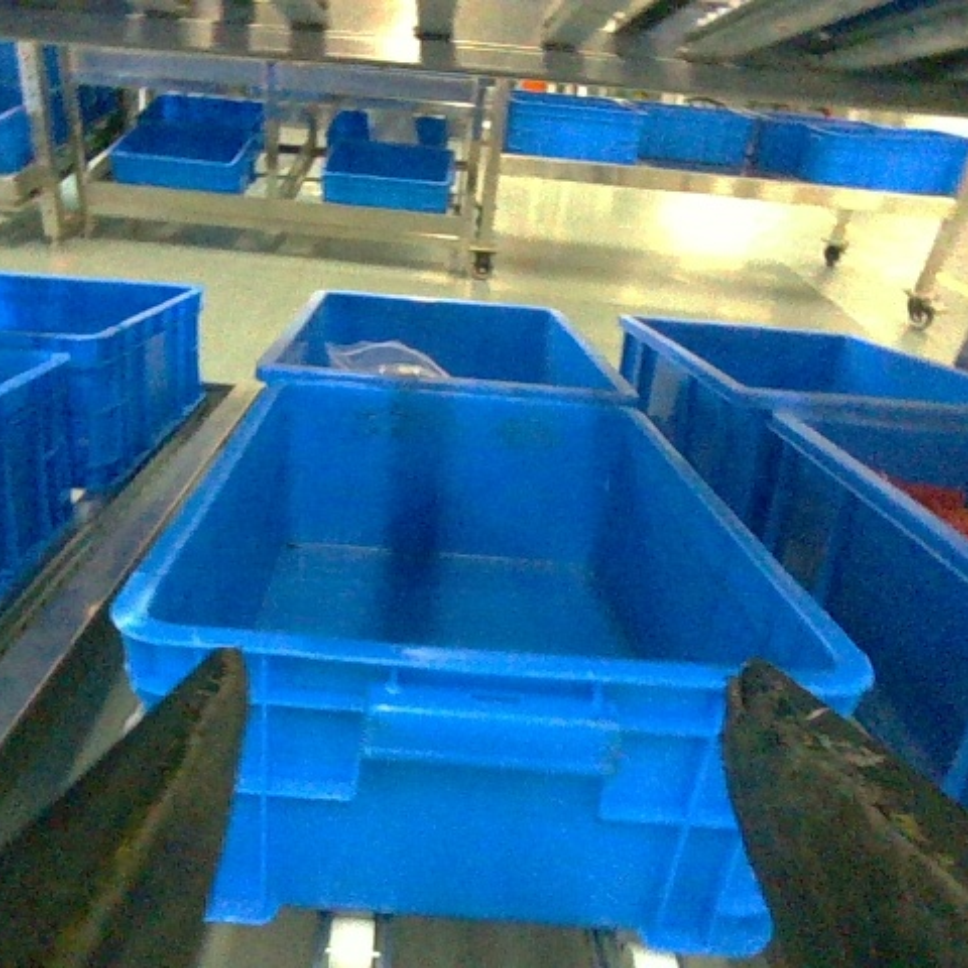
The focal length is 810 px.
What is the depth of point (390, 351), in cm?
90.0
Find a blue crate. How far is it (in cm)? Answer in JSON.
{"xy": [482, 585], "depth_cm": 71.7}
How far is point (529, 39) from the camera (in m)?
0.986
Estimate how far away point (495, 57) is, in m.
1.001
